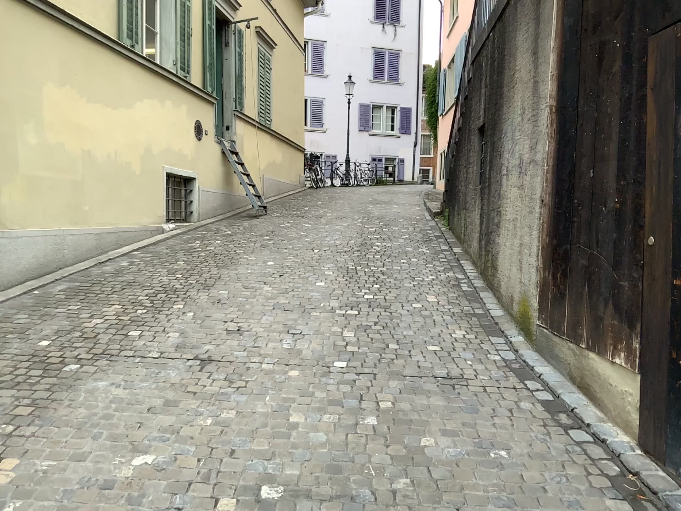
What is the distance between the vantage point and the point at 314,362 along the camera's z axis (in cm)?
402

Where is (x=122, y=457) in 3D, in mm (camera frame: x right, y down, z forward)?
(-1019, 968, 2721)

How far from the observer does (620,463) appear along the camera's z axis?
2.86 metres

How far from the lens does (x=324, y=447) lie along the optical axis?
2895mm

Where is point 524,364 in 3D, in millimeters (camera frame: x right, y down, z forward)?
(1409, 811, 4227)

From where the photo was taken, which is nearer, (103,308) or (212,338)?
(212,338)

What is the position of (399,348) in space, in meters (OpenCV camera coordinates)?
(0.50, 0.72, 4.38)

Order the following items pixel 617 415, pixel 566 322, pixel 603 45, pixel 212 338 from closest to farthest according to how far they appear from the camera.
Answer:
pixel 617 415 → pixel 603 45 → pixel 566 322 → pixel 212 338

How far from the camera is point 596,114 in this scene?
343cm

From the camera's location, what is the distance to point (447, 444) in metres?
2.98

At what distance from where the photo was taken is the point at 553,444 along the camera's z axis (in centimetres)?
303

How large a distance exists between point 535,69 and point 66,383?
161 inches

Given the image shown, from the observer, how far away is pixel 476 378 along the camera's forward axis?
12.8 feet

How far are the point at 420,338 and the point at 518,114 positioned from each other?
6.99ft

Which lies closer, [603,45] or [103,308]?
[603,45]

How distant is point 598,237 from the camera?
11.1 ft

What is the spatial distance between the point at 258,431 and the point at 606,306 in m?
2.09

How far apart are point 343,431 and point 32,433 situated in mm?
1588

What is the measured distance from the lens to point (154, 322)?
4.69 meters

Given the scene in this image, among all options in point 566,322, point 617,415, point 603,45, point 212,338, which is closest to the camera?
point 617,415

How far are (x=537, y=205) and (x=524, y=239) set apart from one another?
434 mm

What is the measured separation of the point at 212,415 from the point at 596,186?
8.62ft
